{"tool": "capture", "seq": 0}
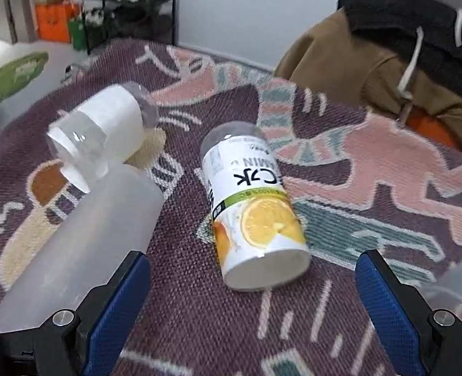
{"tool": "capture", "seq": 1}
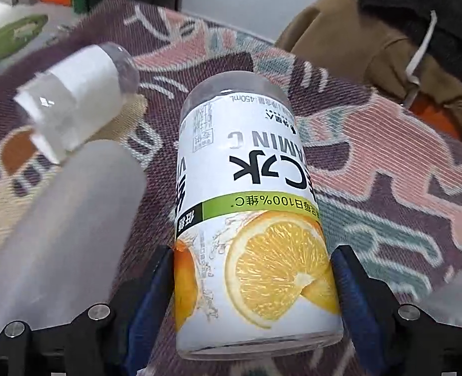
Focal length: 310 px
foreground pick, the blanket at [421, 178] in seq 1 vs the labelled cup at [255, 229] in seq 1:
The labelled cup
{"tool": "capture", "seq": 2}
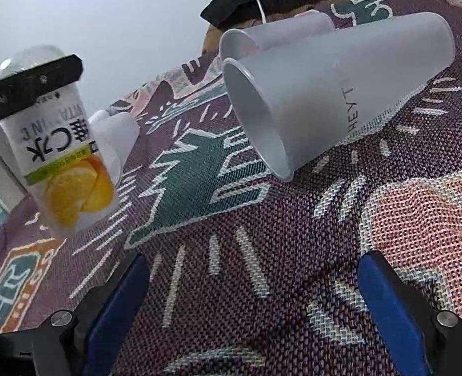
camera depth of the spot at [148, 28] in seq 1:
12.5 in
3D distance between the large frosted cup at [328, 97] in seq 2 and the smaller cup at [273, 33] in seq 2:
7.4 in
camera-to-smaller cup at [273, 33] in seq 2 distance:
12.0 in
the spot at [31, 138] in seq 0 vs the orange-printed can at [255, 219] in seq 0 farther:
The spot at [31, 138] in seq 0
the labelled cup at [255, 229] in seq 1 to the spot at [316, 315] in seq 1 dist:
1.3 in
